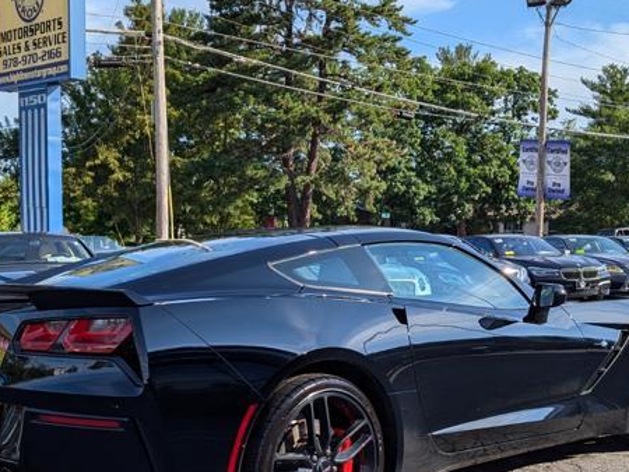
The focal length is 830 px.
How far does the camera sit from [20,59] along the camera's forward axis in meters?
20.2

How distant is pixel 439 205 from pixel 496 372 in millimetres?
49924

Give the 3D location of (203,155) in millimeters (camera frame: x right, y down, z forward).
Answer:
(-5742, -4150, 42635)

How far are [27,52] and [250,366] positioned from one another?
61.4ft

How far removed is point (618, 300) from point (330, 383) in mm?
2744

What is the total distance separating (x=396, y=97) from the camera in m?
38.2

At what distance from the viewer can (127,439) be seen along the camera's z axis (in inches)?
119

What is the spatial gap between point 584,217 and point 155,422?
175 feet

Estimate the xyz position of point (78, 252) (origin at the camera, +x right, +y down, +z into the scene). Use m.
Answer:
(-3.14, 0.21, 10.97)

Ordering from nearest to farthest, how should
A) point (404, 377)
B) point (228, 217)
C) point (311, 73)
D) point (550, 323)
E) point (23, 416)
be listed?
point (23, 416)
point (404, 377)
point (550, 323)
point (311, 73)
point (228, 217)

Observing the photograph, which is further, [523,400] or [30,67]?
[30,67]

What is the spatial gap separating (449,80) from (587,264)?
128 feet

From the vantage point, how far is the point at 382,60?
37.6m

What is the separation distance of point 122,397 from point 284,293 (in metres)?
0.84

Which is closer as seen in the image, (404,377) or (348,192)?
(404,377)

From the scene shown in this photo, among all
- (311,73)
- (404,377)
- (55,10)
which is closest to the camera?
(404,377)

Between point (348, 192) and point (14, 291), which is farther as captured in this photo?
point (348, 192)

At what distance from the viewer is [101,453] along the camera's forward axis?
3040mm

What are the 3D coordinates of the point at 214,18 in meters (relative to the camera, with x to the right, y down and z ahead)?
(-4.33, -9.42, 35.81)

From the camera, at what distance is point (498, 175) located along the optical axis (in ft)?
179

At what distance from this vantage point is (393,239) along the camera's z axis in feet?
13.8

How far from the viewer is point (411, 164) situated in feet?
172

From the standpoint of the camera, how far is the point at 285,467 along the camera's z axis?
11.0 ft
